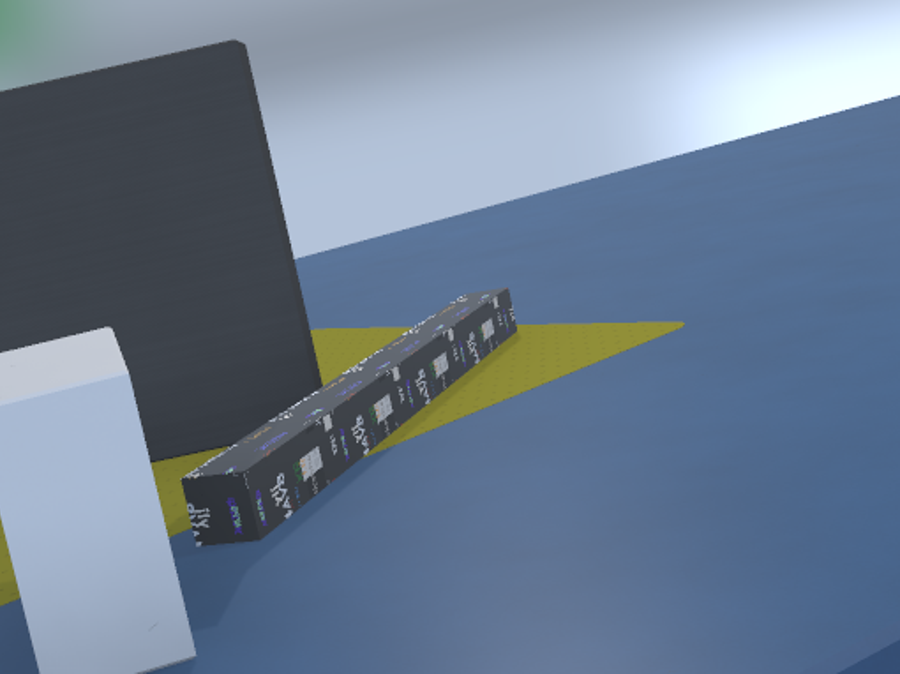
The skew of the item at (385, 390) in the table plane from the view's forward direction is 21°.
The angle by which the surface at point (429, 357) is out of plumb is 1°.
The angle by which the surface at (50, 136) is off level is 90°.
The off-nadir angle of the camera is 80°.
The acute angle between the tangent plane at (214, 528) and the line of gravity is 0°.
